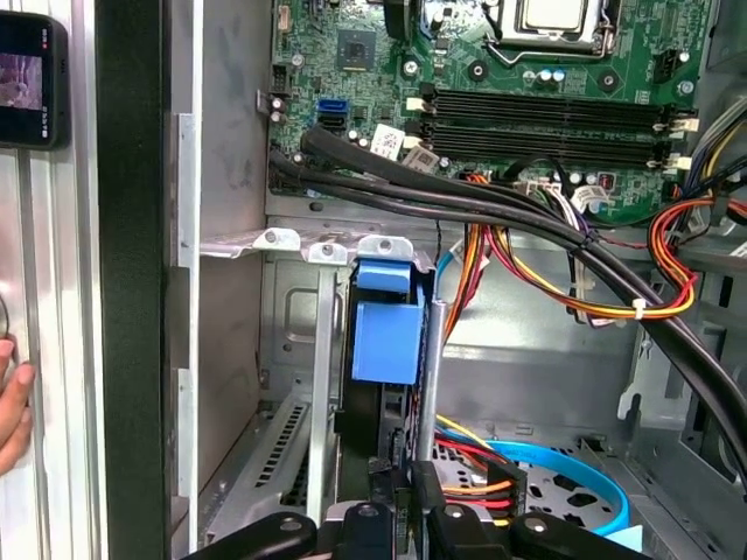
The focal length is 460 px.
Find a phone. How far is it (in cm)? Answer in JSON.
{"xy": [35, 90], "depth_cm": 28.4}
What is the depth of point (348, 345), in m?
0.154
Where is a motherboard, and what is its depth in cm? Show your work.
Position in the image: (479, 86)
Opposite edges: (269, 112), (695, 112)
Span in pixels = 695 - 269 = 426 px
Actual span ≈ 23.9 cm
Distance = focal length · actual span / span in pixels = 460 · 23.9 / 426 = 25.8 cm
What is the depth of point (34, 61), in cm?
28.1
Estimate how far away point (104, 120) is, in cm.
12.7
